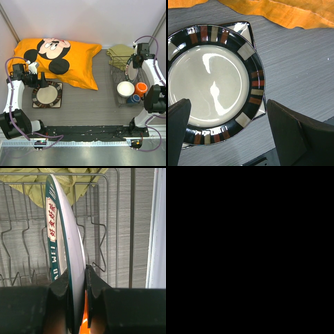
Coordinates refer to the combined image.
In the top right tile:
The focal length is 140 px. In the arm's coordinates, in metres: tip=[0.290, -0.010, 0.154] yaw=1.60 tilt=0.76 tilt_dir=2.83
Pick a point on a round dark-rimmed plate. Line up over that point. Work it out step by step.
Round dark-rimmed plate: pixel (203, 80)
Where the gripper would land: (209, 83)
Gap right in the picture ≈ -0.012 m
Gap up in the picture ≈ 0.006 m
Picture right, in the arm's axes = (cos(yaw), sin(yaw)) = (cos(1.60), sin(1.60)) = (-0.029, 1.000)
Picture up, in the arm's axes = (-sin(yaw), cos(yaw)) = (-1.000, -0.029)
Move = gap right × picture right + gap up × picture up = -0.012 × (-0.029, 1.000) + 0.006 × (-1.000, -0.029) = (-0.006, -0.012) m
Target = tip + move = (0.290, -0.010) + (-0.006, -0.012) = (0.284, -0.022) m
Length of the move = √((-0.006)² + (-0.012)²) = 0.013 m
Lined up to begin with (within 0.02 m)? 0.013 < 0.02, so yes
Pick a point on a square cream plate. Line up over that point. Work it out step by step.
Square cream plate: pixel (243, 28)
Where the gripper would land: (209, 83)
Gap right in the picture ≈ 0.067 m
Gap up in the picture ≈ 0.106 m
Picture right, in the arm's axes = (cos(yaw), sin(yaw)) = (cos(1.60), sin(1.60)) = (-0.029, 1.000)
Picture up, in the arm's axes = (-sin(yaw), cos(yaw)) = (-1.000, -0.029)
Move = gap right × picture right + gap up × picture up = 0.067 × (-0.029, 1.000) + 0.106 × (-1.000, -0.029) = (-0.108, 0.064) m
Target = tip + move = (0.290, -0.010) + (-0.108, 0.064) = (0.182, 0.054) m
Length of the move = √((-0.108)² + 0.064²) = 0.126 m
Lined up to begin with (within 0.02 m)? 0.126 ≥ 0.02, so no
